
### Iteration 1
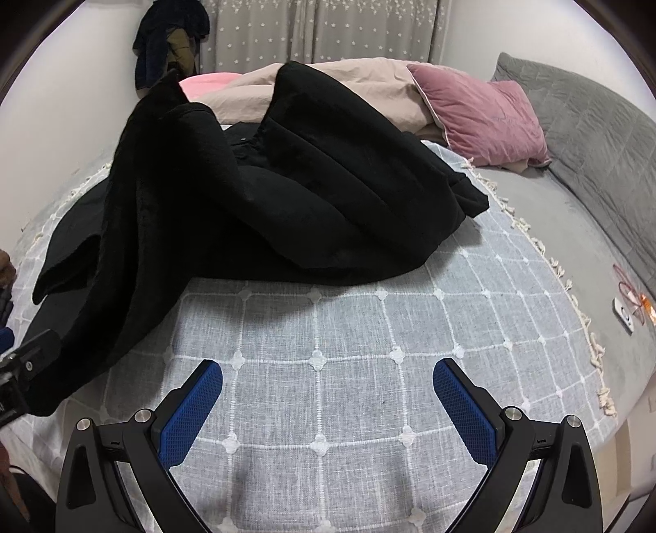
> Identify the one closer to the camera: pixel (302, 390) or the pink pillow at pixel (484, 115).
Going with pixel (302, 390).
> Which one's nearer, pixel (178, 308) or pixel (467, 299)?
Pixel (178, 308) is the nearer one.

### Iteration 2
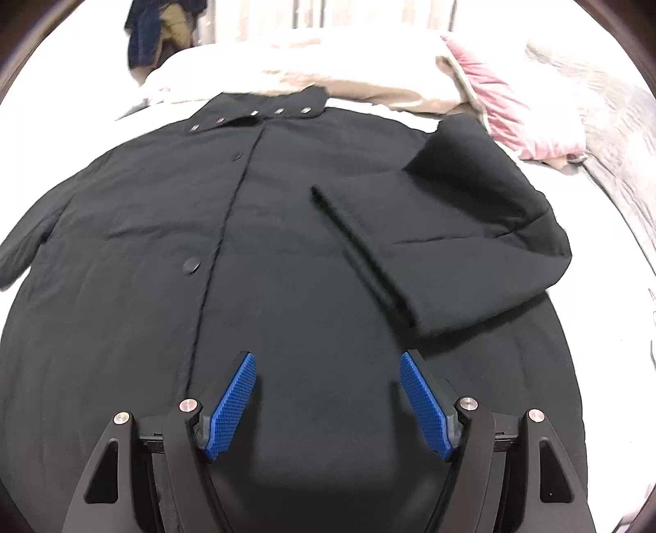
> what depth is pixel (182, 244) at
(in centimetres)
Pixel (182, 244) sits about 18.1 cm away.
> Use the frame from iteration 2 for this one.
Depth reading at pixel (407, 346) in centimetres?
Looks like 14.8 cm.
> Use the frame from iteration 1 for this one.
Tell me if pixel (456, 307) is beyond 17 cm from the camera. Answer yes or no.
yes
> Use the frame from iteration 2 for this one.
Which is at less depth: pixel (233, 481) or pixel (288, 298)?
The closer one is pixel (233, 481).
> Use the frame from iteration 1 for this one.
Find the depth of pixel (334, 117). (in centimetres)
Pixel (334, 117) sits about 18.5 cm away.
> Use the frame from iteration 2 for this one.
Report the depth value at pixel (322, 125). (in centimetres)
Somewhere near 30.9 cm.
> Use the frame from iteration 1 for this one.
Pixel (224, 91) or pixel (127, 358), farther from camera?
I think pixel (224, 91).
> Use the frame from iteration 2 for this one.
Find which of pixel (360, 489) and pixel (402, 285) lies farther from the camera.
Pixel (402, 285), I'd say.
